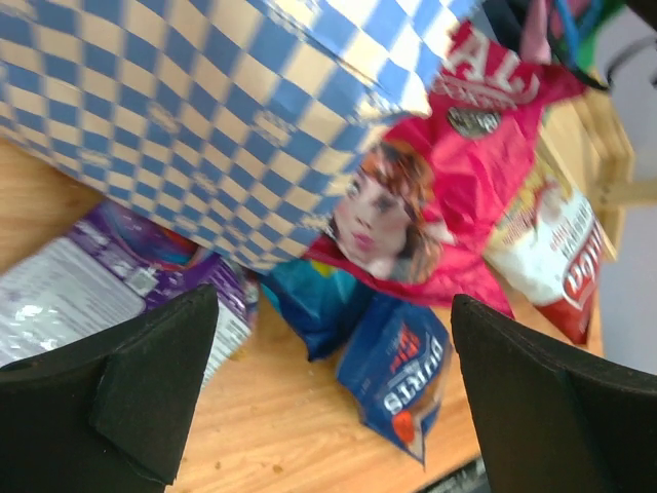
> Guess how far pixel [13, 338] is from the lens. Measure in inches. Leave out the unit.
7.4
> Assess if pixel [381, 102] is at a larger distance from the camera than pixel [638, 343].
Nope
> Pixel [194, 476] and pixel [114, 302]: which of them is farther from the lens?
pixel [194, 476]
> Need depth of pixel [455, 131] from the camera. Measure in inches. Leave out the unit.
9.2
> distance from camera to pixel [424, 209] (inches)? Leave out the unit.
9.1
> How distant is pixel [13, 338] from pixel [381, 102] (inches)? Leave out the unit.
7.8
